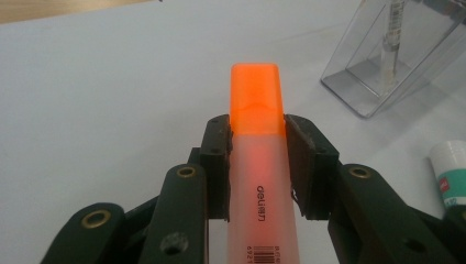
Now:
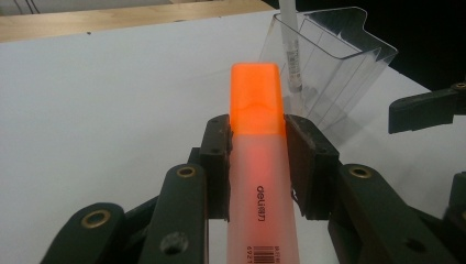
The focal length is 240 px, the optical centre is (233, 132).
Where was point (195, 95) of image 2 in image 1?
[270, 60]
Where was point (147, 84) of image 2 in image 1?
[224, 49]
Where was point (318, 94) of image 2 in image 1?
[426, 49]
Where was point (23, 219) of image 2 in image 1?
[143, 167]
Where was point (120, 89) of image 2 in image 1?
[199, 55]
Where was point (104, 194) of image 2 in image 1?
hidden
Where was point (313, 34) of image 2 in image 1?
out of view
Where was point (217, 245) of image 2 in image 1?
hidden
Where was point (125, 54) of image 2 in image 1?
[197, 21]
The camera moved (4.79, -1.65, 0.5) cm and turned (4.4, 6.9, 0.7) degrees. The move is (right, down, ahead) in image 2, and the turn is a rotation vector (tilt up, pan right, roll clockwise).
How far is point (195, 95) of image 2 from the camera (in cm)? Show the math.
Same point in image 1: (270, 60)
Lens distortion: small
Without the rotation = (270, 60) rotated by (-4.4, -6.9, -0.7) degrees = (240, 80)
Parallax in x = 240 - 195 = 45 px
Pixels from centre = 240 - 233 = 7 px
Depth = (focal length * move right - pixels from centre * move ahead) / parallax = (240 * 4.79 - 7 * 0.5) / 45 = (1149.6 - 3.5) / 45 = 1146.1 / 45 = 25.5 cm
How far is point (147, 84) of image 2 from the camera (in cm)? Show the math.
Same point in image 1: (224, 49)
Lens distortion: small
Without the rotation = (224, 49) rotated by (-4.4, -6.9, -0.7) degrees = (194, 69)
Parallax in x = 194 - 147 = 47 px
Pixels from centre = 194 - 233 = -39 px
Depth = (focal length * move right - pixels from centre * move ahead) / parallax = (240 * 4.79 - (-39) * 0.5) / 47 = (1149.6 - (-19.5)) / 47 = 1169.1 / 47 = 24.9 cm
